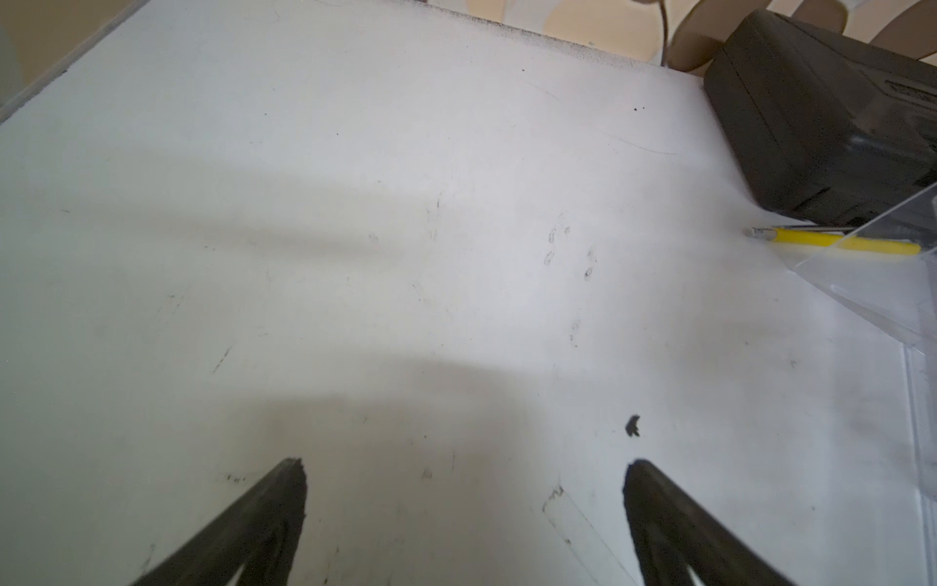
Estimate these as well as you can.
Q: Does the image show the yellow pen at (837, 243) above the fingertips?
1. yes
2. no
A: 1.
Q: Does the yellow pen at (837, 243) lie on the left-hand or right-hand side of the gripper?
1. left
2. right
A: 2.
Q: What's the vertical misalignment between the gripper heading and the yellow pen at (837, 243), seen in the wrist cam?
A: 7 mm up
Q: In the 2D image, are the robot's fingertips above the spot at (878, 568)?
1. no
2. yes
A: 2.
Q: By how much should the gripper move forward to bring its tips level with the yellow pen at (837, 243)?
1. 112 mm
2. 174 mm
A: 2.
